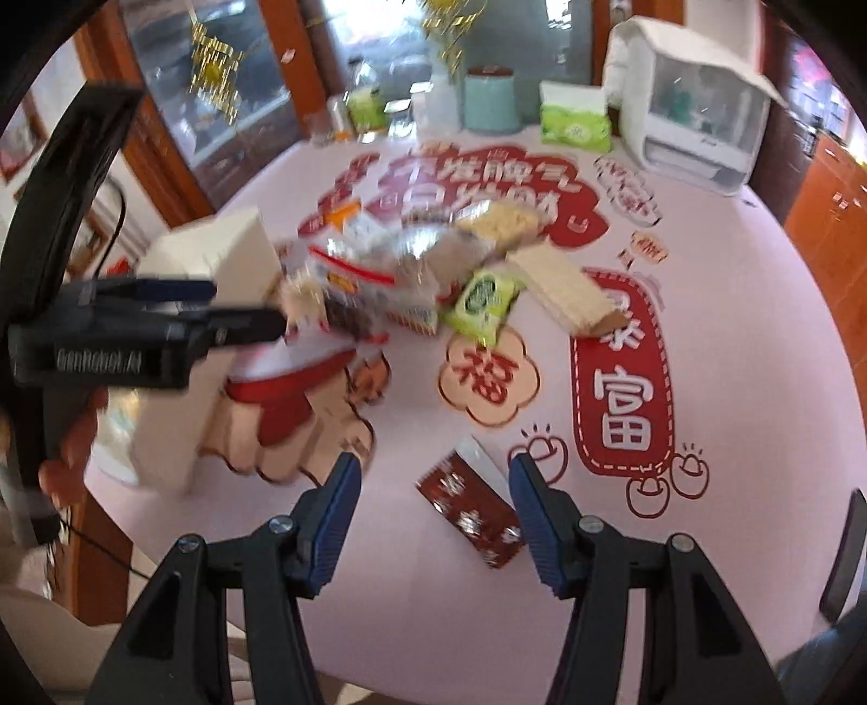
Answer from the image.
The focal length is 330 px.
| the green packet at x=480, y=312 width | 0.043 metres |
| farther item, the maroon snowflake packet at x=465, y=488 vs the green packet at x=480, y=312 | the green packet |
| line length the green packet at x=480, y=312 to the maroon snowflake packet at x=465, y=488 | 0.142 metres |
